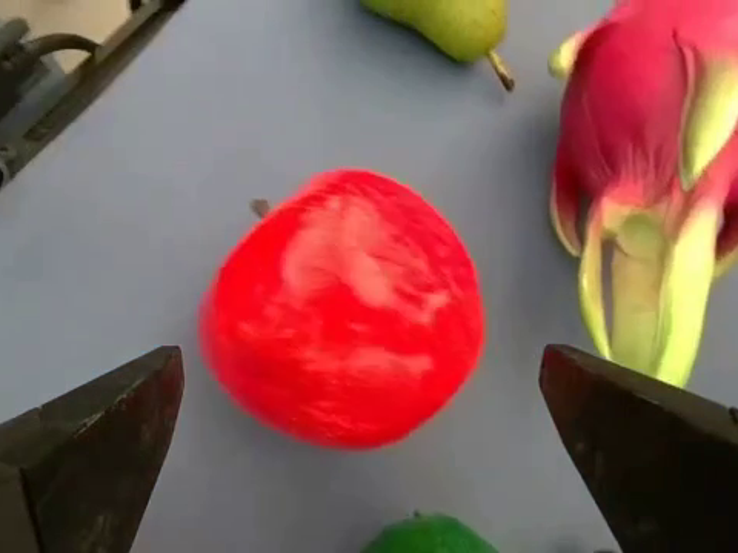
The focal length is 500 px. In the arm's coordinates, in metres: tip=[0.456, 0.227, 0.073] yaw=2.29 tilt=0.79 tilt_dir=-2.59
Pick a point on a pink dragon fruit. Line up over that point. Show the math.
Pink dragon fruit: pixel (681, 115)
Going straight down, the gripper lands at: (348, 374)
Gap right in the image ≈ 0.109 m
Gap up in the image ≈ 0.085 m
Image right, in the arm's axes = (cos(yaw), sin(yaw)) = (cos(2.29), sin(2.29)) = (-0.659, 0.752)
Image up, in the arm's axes = (-sin(yaw), cos(yaw)) = (-0.752, -0.659)
Move = gap right × image right + gap up × image up = 0.109 × (-0.659, 0.752) + 0.085 × (-0.752, -0.659) = (-0.136, 0.026) m
Target = tip + move = (0.456, 0.227) + (-0.136, 0.026) = (0.320, 0.253) m
Length of the move = √((-0.136)² + 0.026²) = 0.138 m
Lined up before moving (within 0.02 m)? 0.138 ≥ 0.02, so no
